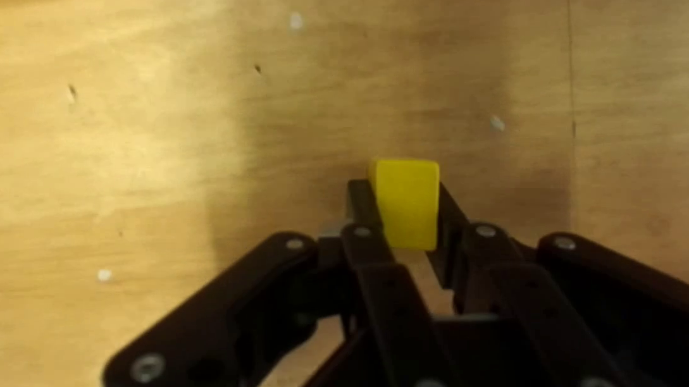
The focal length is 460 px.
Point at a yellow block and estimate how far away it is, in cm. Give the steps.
Position in the image: (403, 179)
Endpoints: (403, 159), (403, 248)
Size in the image = 248 − 159 = 89 px
True size ≈ 2.8 cm
Depth = focal length × true size / size in the image = 460 × 2.8 / 89 = 14.5 cm
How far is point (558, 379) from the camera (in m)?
0.071
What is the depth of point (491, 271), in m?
0.109
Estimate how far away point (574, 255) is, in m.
0.117
